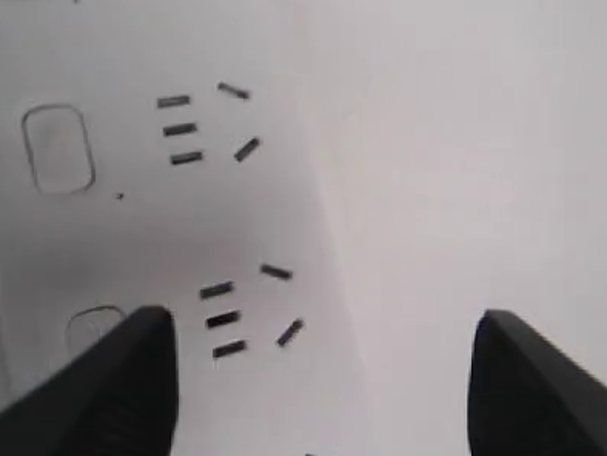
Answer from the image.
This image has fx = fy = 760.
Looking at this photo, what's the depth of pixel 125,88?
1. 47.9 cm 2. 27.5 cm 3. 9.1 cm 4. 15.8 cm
4. 15.8 cm
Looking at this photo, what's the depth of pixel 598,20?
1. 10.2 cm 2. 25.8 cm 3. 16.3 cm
2. 25.8 cm
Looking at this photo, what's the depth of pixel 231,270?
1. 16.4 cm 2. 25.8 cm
1. 16.4 cm
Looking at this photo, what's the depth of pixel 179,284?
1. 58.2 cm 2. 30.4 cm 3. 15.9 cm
3. 15.9 cm
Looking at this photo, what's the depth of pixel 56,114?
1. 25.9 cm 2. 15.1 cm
2. 15.1 cm
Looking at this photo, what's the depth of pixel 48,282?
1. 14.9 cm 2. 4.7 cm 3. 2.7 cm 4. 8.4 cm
1. 14.9 cm
